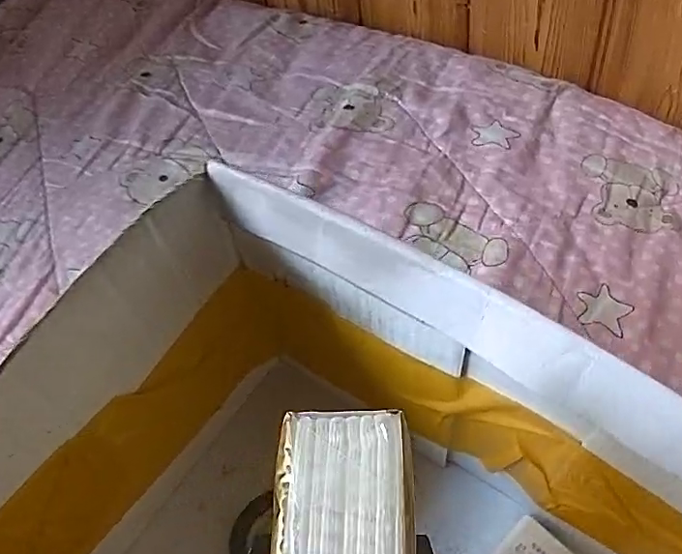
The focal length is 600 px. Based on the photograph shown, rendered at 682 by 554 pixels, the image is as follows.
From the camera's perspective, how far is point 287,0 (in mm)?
464

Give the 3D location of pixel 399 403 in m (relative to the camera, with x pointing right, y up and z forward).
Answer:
(0.021, -0.046, 0.211)

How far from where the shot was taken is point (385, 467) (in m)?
0.099

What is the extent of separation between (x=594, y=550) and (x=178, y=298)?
17.8 cm

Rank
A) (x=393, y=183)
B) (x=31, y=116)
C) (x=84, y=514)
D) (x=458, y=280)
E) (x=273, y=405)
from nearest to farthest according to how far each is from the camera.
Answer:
(x=458, y=280) < (x=84, y=514) < (x=273, y=405) < (x=393, y=183) < (x=31, y=116)

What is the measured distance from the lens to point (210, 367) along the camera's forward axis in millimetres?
224

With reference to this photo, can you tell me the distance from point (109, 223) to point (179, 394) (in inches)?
6.52

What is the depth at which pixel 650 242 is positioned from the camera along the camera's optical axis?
0.963 ft

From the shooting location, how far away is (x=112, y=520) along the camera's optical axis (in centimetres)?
20.6

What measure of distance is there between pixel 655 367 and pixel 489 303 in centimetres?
16.3

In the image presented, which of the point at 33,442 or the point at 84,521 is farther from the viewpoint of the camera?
the point at 84,521

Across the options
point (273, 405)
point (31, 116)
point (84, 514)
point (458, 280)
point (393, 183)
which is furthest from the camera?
point (31, 116)

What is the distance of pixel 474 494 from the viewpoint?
222 mm

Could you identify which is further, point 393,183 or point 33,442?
point 393,183

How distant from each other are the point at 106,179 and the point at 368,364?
245mm

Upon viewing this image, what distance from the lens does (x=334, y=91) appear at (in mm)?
386

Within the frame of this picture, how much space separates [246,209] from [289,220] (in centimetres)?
1.7

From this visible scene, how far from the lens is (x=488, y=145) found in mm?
342

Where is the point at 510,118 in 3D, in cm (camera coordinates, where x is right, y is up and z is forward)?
(10.4, 10.2, 35.5)

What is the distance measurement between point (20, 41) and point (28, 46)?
0.014 metres

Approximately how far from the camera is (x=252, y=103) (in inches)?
15.24

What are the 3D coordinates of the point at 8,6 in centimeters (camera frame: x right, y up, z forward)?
(-29.1, 26.0, 43.8)
